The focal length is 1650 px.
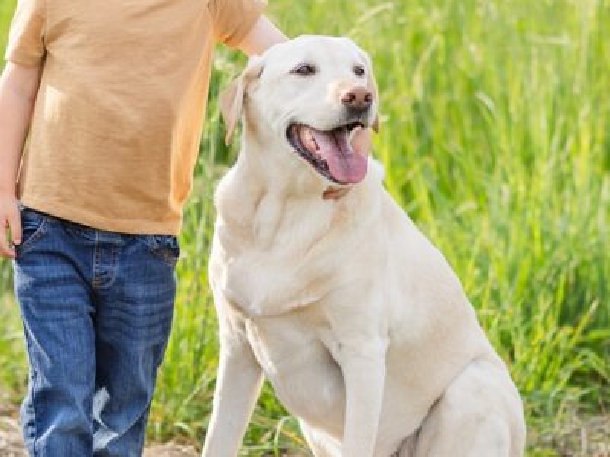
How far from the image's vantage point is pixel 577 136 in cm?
479

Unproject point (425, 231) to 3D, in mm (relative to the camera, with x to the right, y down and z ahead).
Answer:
(319, 8, 4369)

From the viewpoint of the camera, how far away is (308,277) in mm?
3085

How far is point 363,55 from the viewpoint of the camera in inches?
120

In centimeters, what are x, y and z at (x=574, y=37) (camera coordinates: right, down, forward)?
(82, -58, 502)

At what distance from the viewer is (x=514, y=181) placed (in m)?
4.35

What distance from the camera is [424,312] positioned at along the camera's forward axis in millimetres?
3289

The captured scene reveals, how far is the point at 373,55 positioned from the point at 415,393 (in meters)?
1.74

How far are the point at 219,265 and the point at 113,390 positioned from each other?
1.13 ft

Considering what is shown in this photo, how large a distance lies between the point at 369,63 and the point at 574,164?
5.16 feet

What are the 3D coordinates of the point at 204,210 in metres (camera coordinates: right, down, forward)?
(-0.25, -0.04, 3.99)

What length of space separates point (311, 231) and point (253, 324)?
0.24m

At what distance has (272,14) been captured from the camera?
183 inches

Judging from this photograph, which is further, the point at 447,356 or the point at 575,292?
the point at 575,292

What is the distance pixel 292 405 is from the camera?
3.30m

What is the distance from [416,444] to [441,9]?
199 cm

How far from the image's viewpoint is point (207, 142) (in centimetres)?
456

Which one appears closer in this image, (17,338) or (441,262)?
(441,262)

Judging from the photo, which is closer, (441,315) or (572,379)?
(441,315)

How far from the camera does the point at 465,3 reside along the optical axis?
4984 mm

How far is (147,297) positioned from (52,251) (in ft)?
0.70
